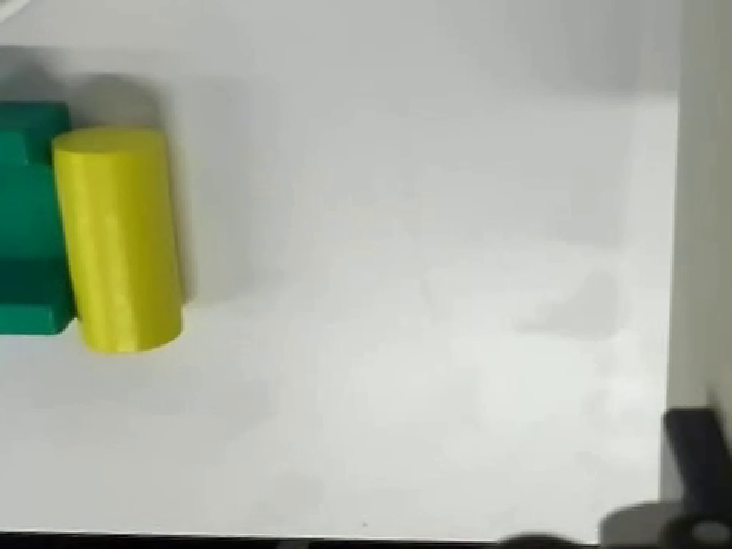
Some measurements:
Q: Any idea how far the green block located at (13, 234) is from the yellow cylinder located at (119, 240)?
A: approx 38 mm
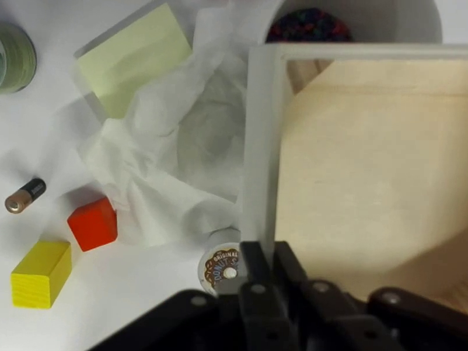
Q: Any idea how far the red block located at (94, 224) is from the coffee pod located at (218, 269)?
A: approx 98 mm
